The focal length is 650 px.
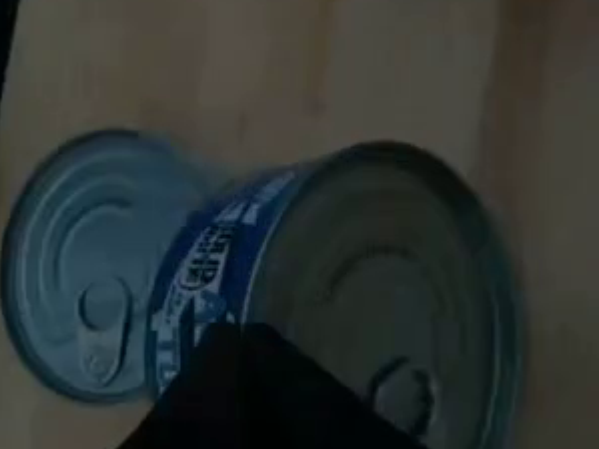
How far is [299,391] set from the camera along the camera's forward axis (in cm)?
7.8

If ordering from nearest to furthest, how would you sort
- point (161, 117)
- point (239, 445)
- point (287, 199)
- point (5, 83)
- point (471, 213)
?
point (239, 445) < point (287, 199) < point (471, 213) < point (161, 117) < point (5, 83)

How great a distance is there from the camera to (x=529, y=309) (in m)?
0.18

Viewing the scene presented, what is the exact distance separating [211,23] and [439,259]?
0.426 feet

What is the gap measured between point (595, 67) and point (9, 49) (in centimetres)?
22.4

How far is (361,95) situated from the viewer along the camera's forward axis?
0.21 metres

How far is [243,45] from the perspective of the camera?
22.5 centimetres

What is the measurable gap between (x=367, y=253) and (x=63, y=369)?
0.11m

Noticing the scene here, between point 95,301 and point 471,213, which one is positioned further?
point 95,301

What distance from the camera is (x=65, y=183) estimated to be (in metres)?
0.21

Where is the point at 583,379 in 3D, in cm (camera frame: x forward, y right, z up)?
(17.2, 6.8, -3.8)

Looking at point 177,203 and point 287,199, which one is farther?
point 177,203

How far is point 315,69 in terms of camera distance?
8.39 inches

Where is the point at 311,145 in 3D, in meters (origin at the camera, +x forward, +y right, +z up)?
(0.209, 0.003, 0.025)

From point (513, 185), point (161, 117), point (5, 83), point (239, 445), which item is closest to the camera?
point (239, 445)

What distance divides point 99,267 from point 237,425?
141 millimetres

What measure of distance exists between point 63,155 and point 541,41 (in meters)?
0.15

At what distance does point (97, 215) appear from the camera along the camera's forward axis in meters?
0.20

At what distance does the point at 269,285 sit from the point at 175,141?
0.12 m

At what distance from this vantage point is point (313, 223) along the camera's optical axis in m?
0.13

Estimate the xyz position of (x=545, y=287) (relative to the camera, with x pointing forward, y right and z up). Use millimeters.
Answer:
(179, 61, -16)

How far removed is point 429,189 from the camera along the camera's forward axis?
146 millimetres

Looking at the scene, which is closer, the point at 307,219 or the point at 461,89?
the point at 307,219
